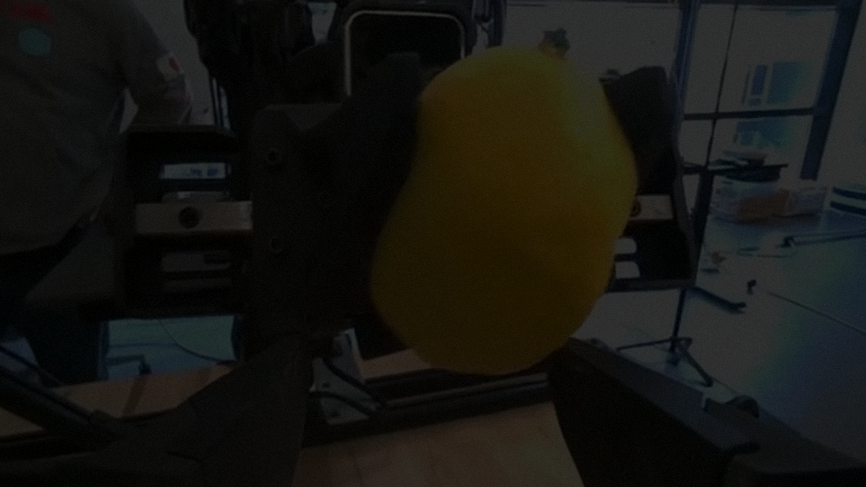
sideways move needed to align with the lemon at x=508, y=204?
Something like 0.8 centimetres to the right.
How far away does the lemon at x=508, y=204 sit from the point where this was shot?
I'd say 8.0 centimetres.
